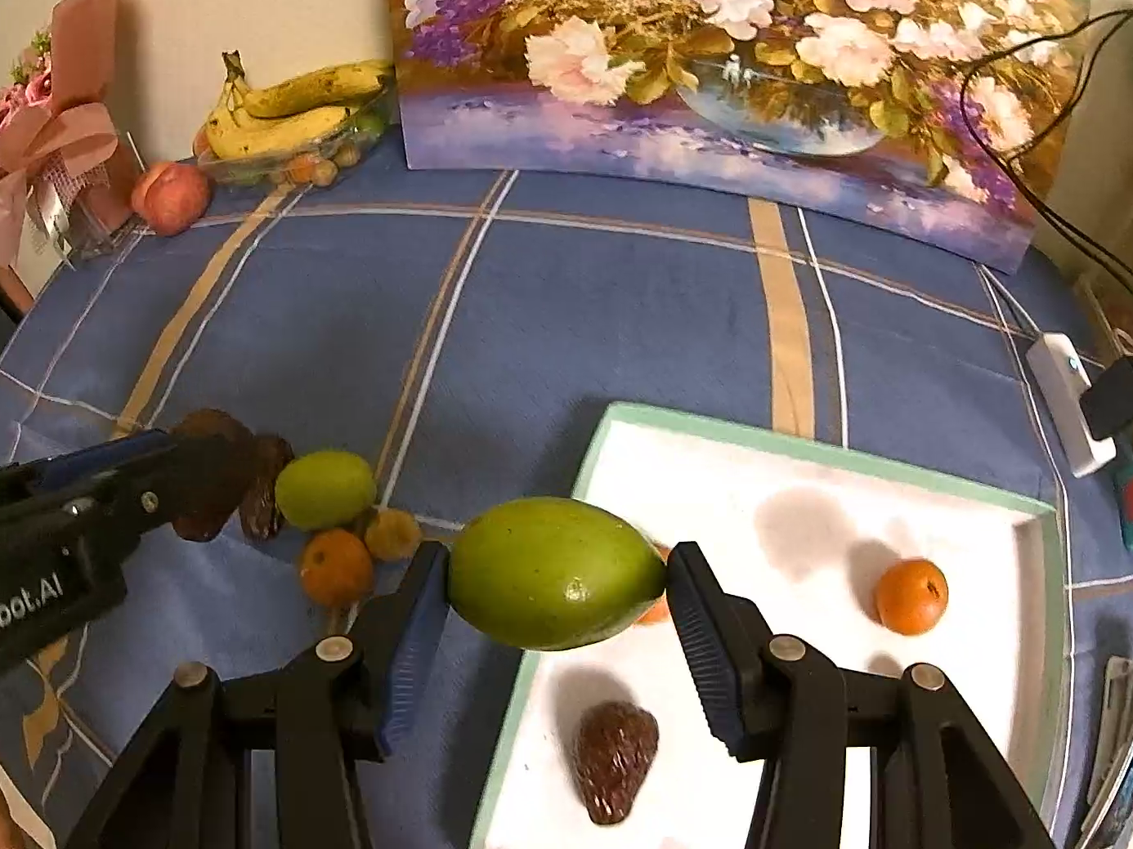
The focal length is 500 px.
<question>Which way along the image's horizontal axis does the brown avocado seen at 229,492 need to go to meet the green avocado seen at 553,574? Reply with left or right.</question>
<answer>right</answer>
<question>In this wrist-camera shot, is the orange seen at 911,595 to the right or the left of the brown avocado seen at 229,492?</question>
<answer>right</answer>
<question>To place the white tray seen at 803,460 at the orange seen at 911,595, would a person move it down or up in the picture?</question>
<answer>down</answer>
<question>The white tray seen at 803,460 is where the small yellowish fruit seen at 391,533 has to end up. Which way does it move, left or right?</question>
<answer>right</answer>
